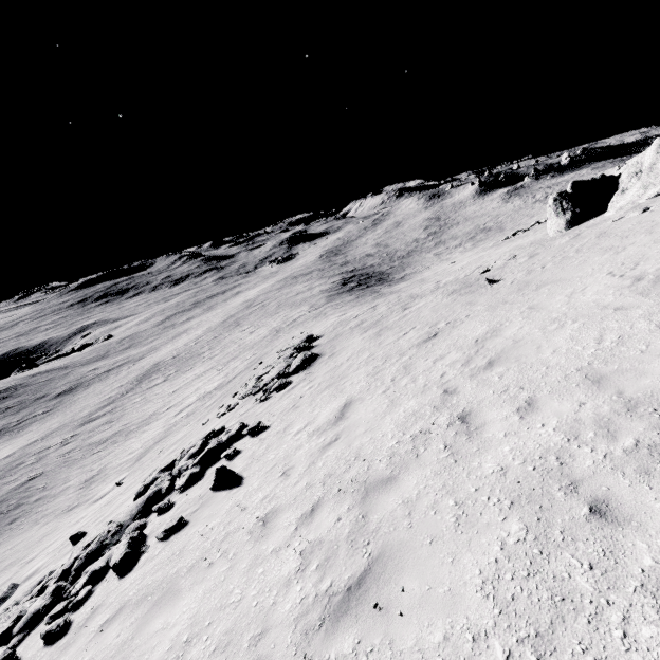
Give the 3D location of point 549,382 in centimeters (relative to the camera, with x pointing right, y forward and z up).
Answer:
(400, 614, -96)

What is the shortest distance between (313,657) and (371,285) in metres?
41.2

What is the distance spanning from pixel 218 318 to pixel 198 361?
72.9 feet

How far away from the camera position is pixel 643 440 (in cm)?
408

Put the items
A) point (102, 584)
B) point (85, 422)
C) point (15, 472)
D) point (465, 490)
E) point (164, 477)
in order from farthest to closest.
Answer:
point (85, 422) > point (15, 472) > point (164, 477) > point (102, 584) > point (465, 490)

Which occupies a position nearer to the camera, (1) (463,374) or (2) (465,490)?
(2) (465,490)

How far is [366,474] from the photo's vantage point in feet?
20.2

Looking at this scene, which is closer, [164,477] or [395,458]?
[395,458]

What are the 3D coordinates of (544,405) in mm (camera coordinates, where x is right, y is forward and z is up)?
(3549, 5575, -1254)

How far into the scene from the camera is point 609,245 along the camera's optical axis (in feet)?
40.5

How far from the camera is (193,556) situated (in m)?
6.75

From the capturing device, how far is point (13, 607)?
32.7 ft

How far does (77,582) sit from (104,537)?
1355 millimetres

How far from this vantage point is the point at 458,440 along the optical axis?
227 inches

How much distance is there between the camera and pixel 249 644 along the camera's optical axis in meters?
4.20

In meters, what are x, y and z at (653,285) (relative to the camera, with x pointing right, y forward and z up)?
(7.44, 7.71, 1.03)

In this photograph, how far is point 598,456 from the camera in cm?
418

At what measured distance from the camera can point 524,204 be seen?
70221 millimetres

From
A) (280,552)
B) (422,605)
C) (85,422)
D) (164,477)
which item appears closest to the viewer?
(422,605)

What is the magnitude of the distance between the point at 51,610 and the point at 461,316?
48.5ft

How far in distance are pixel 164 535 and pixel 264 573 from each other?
427 centimetres

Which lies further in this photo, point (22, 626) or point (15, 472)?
point (15, 472)

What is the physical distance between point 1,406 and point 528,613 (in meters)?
68.0
